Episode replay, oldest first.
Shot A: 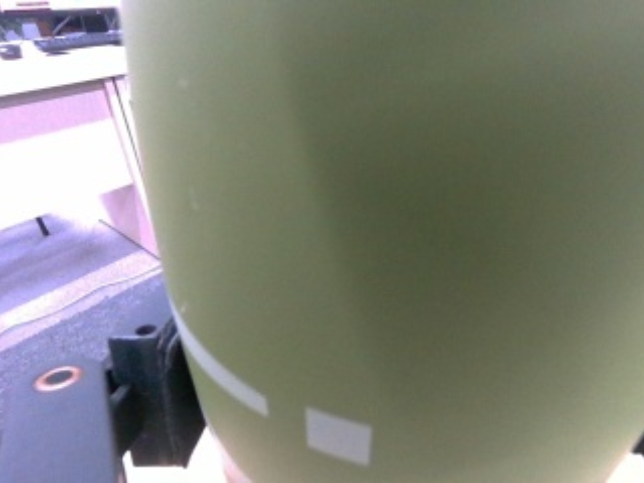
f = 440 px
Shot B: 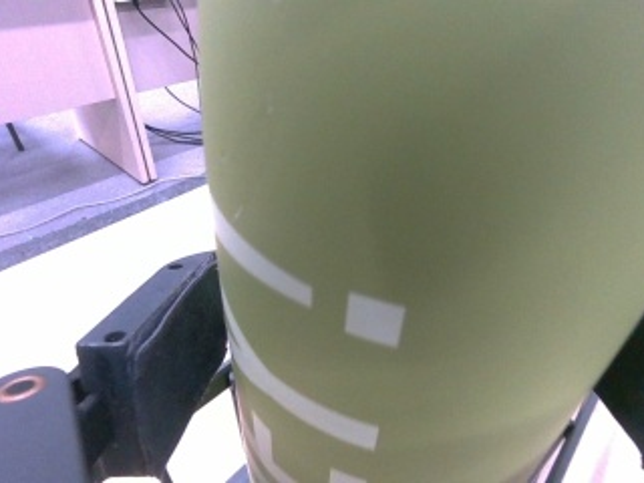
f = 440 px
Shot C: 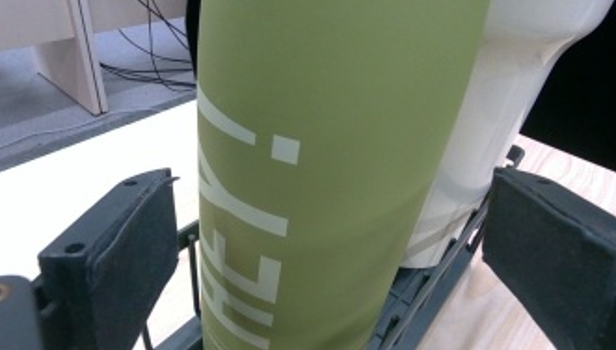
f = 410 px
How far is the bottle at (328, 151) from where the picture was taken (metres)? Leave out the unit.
0.08
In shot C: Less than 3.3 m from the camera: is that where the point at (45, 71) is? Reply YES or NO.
YES
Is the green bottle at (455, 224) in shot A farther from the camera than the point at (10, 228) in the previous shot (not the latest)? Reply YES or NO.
NO
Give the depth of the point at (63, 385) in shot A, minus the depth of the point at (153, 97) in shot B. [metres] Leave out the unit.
-2.12
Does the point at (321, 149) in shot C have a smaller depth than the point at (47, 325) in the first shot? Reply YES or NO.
YES
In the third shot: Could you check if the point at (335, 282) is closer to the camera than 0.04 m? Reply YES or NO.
NO
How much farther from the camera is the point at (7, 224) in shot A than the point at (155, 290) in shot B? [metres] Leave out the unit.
1.27
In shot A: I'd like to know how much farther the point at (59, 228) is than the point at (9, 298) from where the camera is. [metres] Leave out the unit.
0.41
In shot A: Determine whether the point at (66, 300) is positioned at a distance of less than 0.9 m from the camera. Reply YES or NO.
NO
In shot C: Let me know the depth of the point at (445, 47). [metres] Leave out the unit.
0.07
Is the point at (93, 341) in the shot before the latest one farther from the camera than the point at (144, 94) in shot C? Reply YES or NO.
NO
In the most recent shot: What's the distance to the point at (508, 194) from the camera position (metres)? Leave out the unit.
0.09
